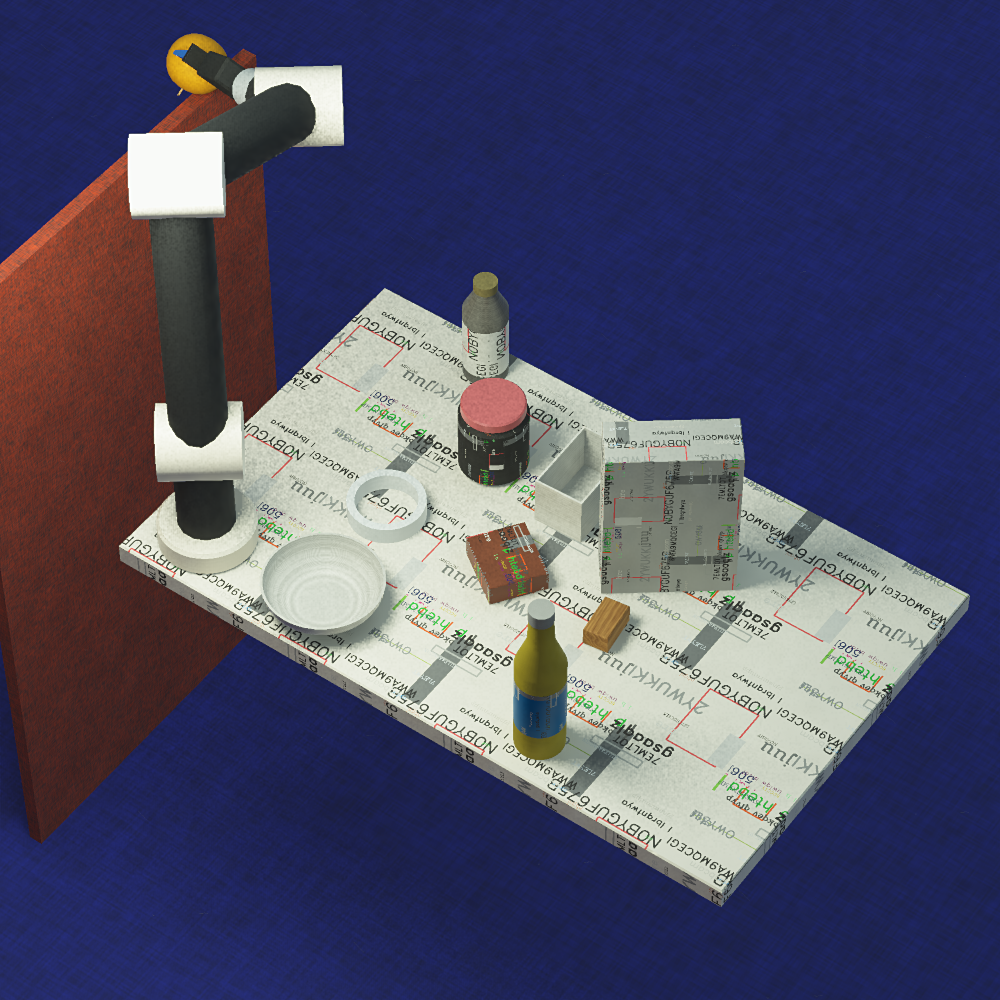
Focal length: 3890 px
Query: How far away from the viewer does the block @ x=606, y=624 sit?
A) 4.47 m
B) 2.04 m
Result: A) 4.47 m
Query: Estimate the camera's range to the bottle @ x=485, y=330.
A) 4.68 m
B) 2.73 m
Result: A) 4.68 m
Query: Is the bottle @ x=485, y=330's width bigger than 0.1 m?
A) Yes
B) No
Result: B) No
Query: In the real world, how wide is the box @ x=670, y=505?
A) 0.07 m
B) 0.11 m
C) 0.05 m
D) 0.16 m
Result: D) 0.16 m
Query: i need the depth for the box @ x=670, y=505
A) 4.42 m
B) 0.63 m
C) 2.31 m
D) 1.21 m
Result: A) 4.42 m
